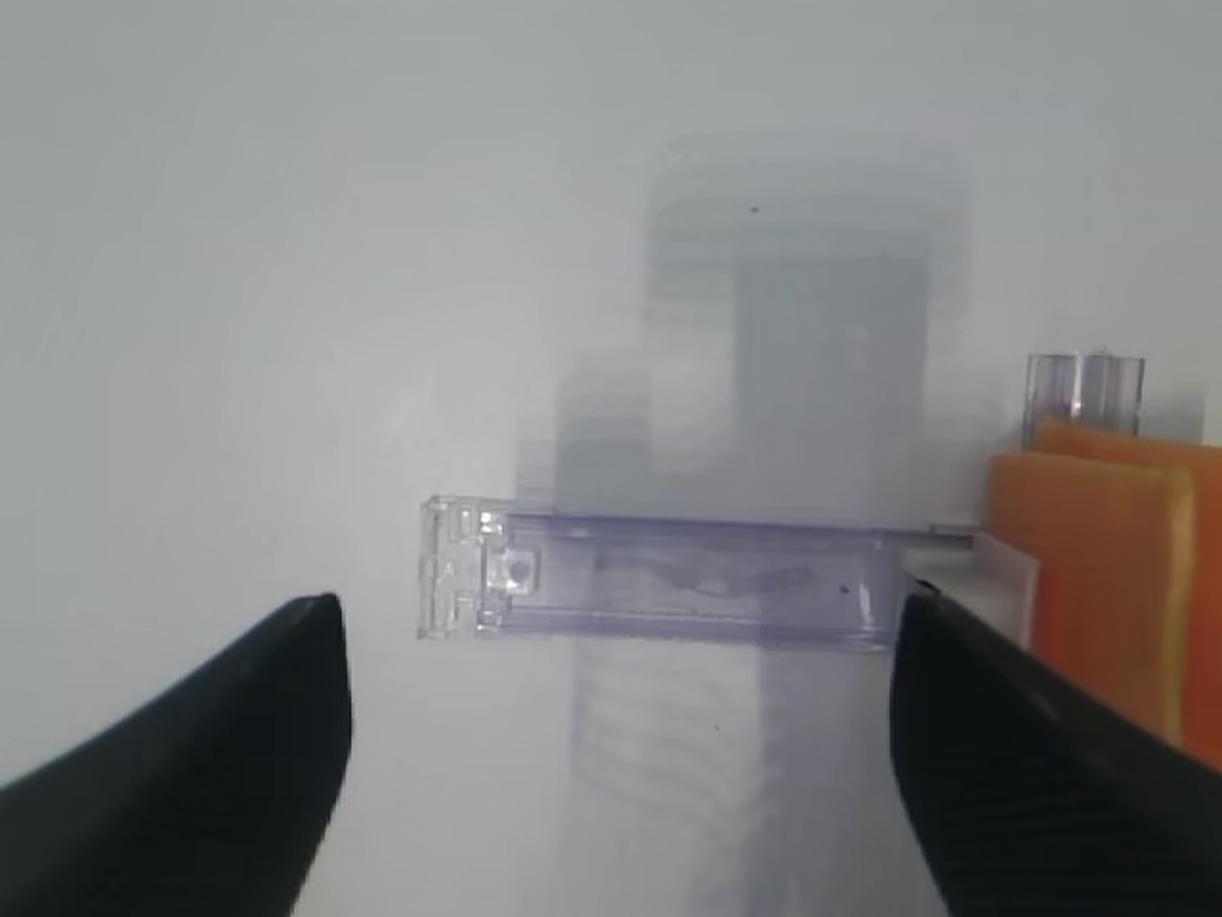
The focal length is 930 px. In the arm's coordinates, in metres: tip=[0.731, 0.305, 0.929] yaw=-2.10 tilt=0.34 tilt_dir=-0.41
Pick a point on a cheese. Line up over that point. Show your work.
Cheese: at (1117, 575)
Where the gripper would land: (633, 496)
Offset right in the image: about 0.096 m
Offset up in the image: about -0.006 m
Image right, in the arm's axes = (cos(yaw), sin(yaw)) = (cos(-2.10), sin(-2.10)) = (-0.505, -0.863)
Image up, in the arm's axes = (-sin(yaw), cos(yaw)) = (0.863, -0.505)
Move = offset right * image right + offset up * image up = 0.096 * (-0.505, -0.863) + (-0.006) * (0.863, -0.505) = (-0.054, -0.080) m
Goal = tip + move = (0.731, 0.305) + (-0.054, -0.080) = (0.677, 0.225) m
Distance to move = sqrt((-0.054)^2 + (-0.080)^2) = 0.097 m
Lined up already (within 0.02 m)? 0.097 >= 0.02, so no
